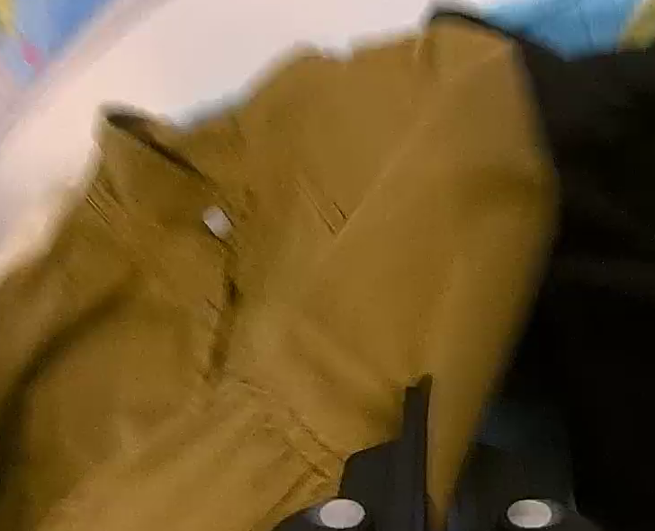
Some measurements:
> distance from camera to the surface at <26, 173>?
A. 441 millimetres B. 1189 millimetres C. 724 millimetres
C
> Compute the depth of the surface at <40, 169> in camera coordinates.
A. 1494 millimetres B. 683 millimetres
B
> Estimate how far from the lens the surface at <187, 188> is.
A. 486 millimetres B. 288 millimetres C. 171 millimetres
B
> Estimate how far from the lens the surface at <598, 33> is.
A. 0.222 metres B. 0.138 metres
A
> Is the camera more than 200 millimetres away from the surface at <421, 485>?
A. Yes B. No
B
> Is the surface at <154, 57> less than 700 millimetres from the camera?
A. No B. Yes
B
